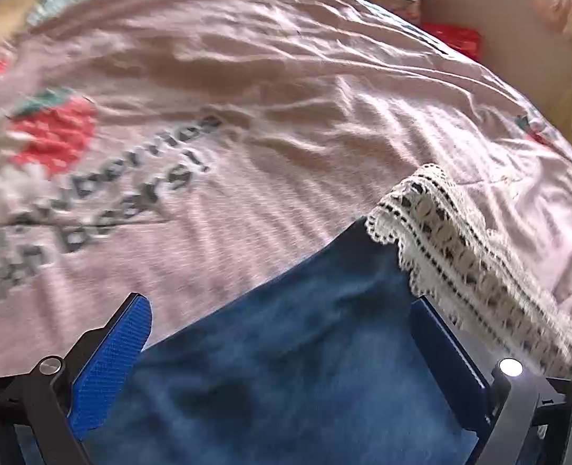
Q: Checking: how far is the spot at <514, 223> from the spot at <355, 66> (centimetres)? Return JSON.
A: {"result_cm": 17.6}
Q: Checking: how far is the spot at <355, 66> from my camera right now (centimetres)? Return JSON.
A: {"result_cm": 23.9}
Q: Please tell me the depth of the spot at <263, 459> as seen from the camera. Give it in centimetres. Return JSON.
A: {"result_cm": 10.5}
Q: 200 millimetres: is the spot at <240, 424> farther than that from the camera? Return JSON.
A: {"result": false}
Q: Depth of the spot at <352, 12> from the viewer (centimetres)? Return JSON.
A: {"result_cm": 35.5}
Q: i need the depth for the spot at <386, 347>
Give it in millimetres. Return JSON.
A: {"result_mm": 135}
